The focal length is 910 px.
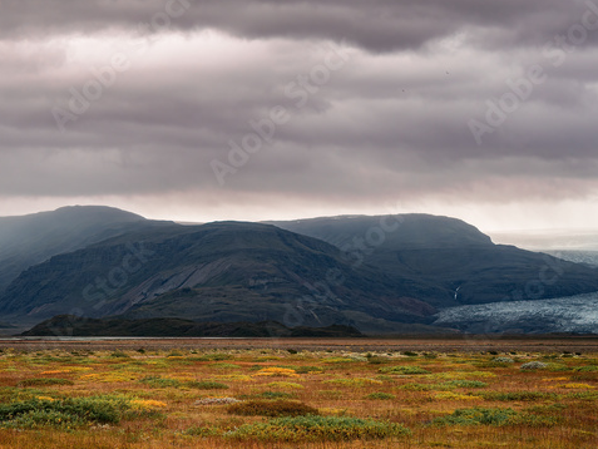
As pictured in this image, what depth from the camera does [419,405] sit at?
49.3m

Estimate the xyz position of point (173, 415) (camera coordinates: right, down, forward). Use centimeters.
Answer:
(-581, 887, 4170)

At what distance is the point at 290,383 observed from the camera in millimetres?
66712

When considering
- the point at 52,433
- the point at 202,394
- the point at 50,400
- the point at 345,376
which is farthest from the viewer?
the point at 345,376

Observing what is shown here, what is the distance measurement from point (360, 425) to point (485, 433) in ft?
17.3

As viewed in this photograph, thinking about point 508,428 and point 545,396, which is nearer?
point 508,428

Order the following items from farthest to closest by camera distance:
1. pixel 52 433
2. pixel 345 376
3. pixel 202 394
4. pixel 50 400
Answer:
pixel 345 376 → pixel 202 394 → pixel 50 400 → pixel 52 433

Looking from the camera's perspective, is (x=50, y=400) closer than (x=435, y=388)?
Yes

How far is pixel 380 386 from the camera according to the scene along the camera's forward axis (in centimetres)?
6431

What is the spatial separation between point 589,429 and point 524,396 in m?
17.0

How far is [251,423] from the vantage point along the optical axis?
37233 millimetres

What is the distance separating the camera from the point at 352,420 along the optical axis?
37260mm

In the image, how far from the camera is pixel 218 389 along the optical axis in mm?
60029

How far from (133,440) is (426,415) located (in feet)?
53.0

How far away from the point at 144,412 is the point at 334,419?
1023cm

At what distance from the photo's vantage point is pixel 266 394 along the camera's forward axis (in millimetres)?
54130

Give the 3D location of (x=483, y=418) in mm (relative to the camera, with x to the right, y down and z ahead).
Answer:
(8158, 8686, 41835)

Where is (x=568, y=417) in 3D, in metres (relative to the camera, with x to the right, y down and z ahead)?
(12.53, 9.05, 44.31)

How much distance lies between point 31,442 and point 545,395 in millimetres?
34833

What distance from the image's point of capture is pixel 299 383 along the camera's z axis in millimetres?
67789

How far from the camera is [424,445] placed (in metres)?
33.6

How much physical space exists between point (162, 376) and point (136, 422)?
1290 inches
